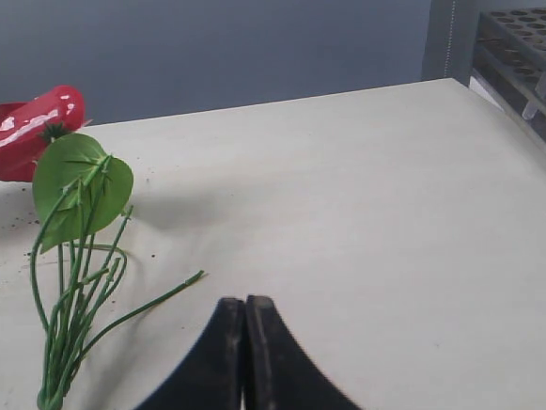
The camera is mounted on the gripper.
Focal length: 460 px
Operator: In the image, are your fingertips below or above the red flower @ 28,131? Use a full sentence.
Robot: In the image, the fingertips are below the red flower @ 28,131.
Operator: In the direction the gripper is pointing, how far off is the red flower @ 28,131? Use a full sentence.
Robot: Moving straight along its axis, the tool tip reaches the level of the red flower @ 28,131 after 29.2 cm.
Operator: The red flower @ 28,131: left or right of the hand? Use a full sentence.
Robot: In this image, the red flower @ 28,131 sits on the gripper's left.
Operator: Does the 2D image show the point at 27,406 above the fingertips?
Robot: No.
